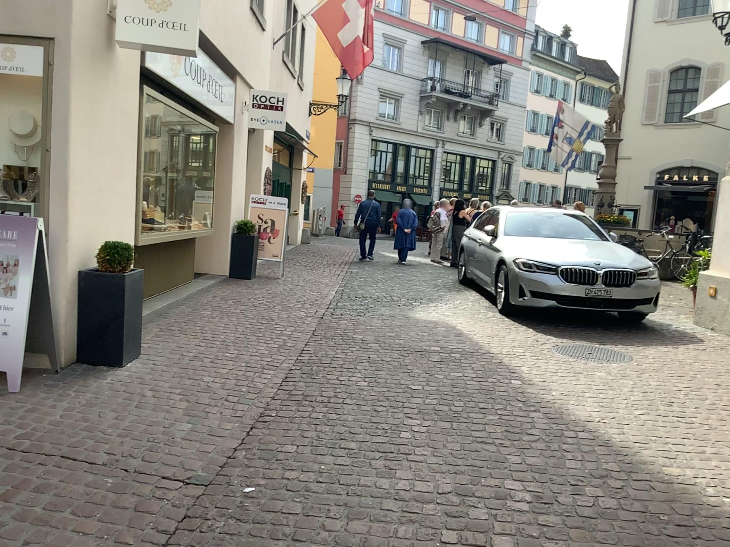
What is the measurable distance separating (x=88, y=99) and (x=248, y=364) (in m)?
2.27

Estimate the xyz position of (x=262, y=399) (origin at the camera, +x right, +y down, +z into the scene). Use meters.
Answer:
(-0.65, 0.84, 4.07)

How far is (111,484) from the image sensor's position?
2.77 metres

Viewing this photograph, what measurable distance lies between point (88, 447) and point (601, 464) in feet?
8.75

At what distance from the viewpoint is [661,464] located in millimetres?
3211

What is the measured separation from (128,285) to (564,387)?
3303 mm

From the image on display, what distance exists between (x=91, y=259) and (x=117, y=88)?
1.32 metres

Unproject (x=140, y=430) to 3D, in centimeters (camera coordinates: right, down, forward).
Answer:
(-123, 88, 339)

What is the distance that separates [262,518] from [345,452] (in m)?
0.77

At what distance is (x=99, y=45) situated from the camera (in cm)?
431

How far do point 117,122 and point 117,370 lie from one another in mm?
1894

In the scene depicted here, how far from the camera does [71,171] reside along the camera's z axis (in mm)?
4176

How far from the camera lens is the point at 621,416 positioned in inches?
155

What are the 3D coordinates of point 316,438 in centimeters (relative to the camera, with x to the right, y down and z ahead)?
(-24, 94, 344)

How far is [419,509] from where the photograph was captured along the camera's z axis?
2672 mm

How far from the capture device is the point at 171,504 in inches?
105

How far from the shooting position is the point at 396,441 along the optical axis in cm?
343

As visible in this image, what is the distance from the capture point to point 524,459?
3.24 m

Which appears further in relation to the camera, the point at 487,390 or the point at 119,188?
the point at 119,188
